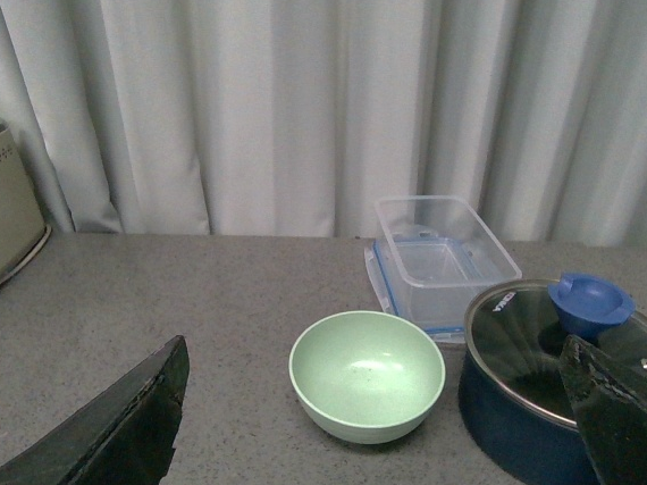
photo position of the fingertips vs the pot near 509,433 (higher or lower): higher
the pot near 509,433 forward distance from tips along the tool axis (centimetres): 15.0
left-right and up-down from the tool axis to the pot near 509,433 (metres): right: 0.129; down: 0.226
